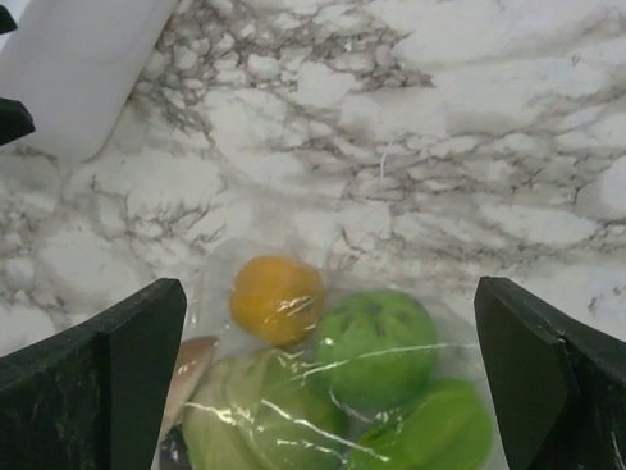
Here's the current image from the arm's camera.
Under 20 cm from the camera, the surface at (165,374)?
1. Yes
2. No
1
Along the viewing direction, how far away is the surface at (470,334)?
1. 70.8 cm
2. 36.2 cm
2
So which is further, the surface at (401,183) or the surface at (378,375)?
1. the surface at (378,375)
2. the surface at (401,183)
2
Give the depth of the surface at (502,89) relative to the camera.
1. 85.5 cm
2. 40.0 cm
2
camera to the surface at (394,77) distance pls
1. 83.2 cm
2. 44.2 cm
2
